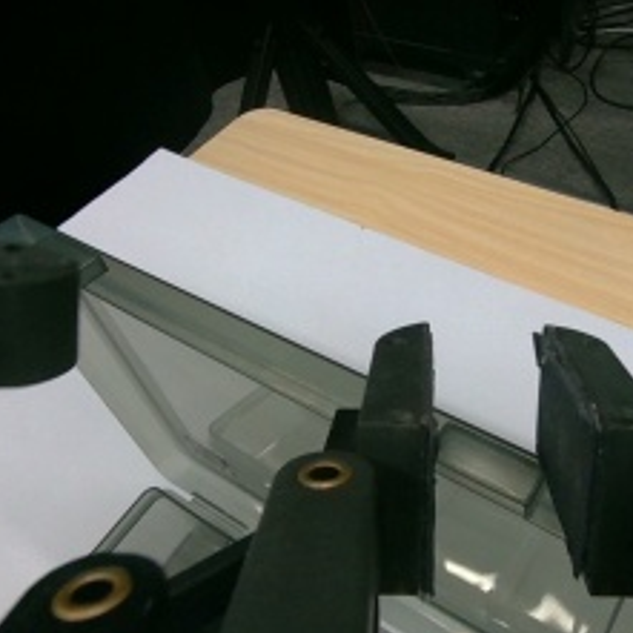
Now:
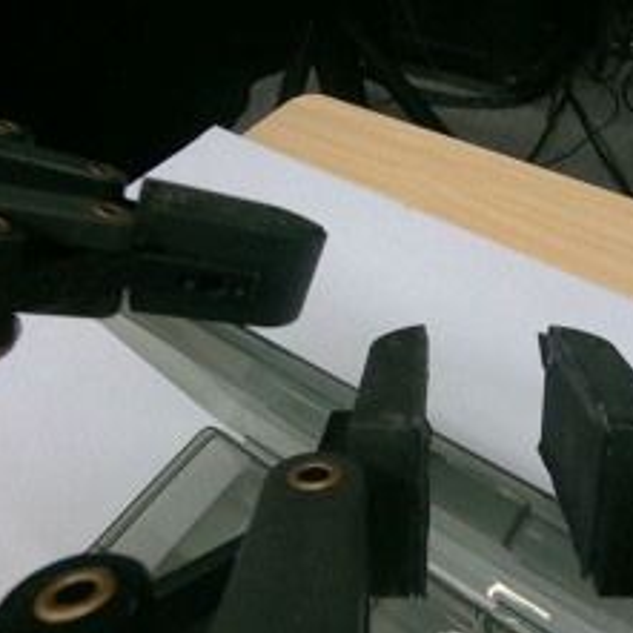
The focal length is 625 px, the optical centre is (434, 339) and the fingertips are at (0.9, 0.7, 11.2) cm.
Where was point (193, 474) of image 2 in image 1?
[148, 527]
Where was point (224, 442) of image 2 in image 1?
[170, 502]
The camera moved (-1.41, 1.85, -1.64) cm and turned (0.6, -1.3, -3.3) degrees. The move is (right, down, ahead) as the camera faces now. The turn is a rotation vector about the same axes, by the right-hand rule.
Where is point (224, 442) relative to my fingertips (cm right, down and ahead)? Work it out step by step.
In image 1: (170, 502)
Lens distortion: small
With the camera's turn undone = (170, 502) rotated by (-0.6, 1.3, 3.3) degrees = (177, 492)
Shift in y = 492 - 442 = 50 px
Pixels from centre = 492 - 339 = 153 px
Depth = (focal length × move down - pixels from centre × move ahead) / shift = (625 × 1.85 - 153 × (-1.64)) / 50 = (1156.25 - (-250.92)) / 50 = 1407.17 / 50 = 28.1 cm
Right of the camera = (x - centre x) × depth / focal length = (224 - 434) × 28.1 / 625 = -9.4 cm
Down from the camera = (y - centre y) × depth / focal length = (442 - 339) × 28.1 / 625 = 4.6 cm
From the fingertips = (right, down, depth) - fingertips = (-9.4, 4.6, 28.1) - (0.9, 0.7, 11.2) = (-10.3, 3.9, 16.9) cm
Between the fingers? no
